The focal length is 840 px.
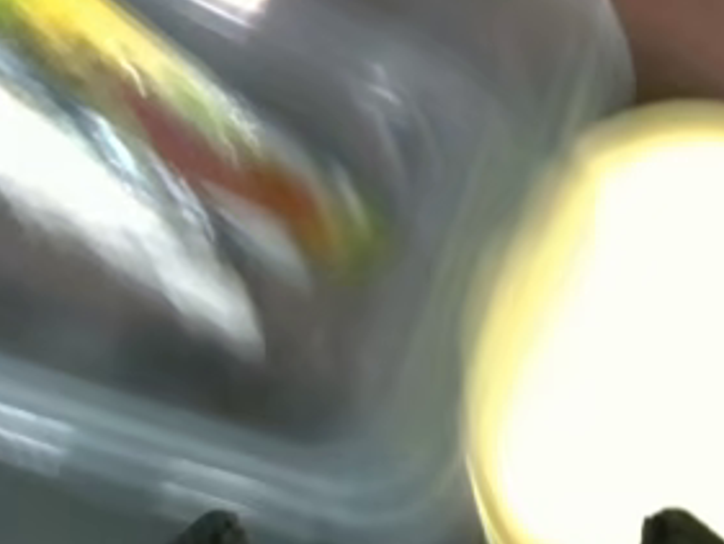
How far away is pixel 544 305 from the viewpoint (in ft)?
0.90

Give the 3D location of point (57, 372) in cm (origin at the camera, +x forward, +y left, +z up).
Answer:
(24.1, 8.4, -2.8)

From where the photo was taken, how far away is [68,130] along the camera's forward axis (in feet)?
0.77

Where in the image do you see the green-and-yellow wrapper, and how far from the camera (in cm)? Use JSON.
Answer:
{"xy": [135, 76], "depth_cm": 24.3}

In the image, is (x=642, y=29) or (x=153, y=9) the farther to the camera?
(x=642, y=29)

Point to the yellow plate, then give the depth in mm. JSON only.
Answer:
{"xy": [702, 359], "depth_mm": 288}

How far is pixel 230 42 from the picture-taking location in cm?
25.8

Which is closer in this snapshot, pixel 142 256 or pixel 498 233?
pixel 142 256

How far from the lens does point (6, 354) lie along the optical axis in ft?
0.78

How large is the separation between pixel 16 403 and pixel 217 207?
0.08 metres

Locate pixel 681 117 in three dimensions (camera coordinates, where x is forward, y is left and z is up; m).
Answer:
(0.282, -0.111, 0.054)

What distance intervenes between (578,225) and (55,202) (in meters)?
0.16

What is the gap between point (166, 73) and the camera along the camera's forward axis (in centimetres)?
24.7

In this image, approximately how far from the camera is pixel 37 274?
23.8 centimetres

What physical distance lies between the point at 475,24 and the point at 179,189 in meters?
0.11

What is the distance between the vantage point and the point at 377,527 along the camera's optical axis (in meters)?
0.26

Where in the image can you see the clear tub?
[457,99]

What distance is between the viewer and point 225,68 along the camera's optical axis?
25.7cm

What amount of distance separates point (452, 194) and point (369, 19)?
2.47 inches
